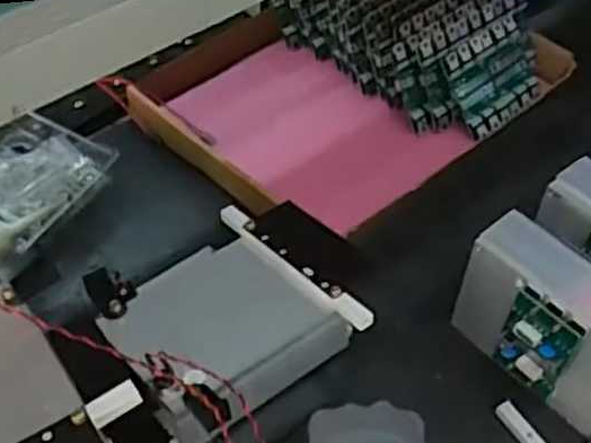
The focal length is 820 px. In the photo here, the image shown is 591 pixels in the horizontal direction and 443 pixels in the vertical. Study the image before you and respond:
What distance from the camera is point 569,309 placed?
2.071 ft

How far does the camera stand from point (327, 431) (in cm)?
58.7

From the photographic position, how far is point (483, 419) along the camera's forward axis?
697mm

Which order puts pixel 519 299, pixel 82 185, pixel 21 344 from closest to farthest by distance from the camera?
1. pixel 21 344
2. pixel 519 299
3. pixel 82 185

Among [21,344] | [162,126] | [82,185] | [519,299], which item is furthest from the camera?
[162,126]

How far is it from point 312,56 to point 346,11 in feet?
0.285

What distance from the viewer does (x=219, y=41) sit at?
1005mm

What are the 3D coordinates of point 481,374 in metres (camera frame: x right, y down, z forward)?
(0.170, 0.140, 0.740)

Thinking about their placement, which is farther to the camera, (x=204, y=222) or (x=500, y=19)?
(x=500, y=19)

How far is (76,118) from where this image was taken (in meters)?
0.899

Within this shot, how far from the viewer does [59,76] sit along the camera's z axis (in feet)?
1.451

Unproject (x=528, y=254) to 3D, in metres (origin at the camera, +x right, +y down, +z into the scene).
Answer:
(0.188, 0.027, 0.660)

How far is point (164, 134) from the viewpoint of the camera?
0.890 metres

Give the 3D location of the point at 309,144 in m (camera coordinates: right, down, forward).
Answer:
(0.015, -0.082, 0.905)

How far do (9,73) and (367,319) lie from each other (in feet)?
1.023

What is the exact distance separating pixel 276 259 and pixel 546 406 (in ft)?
0.875

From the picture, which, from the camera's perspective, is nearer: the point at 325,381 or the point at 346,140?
the point at 325,381

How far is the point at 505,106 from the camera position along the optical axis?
938 mm

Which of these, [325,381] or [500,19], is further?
[500,19]

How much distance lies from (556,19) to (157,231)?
682mm

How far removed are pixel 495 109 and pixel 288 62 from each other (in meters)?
0.250

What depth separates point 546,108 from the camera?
91.8cm

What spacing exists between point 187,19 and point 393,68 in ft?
1.534
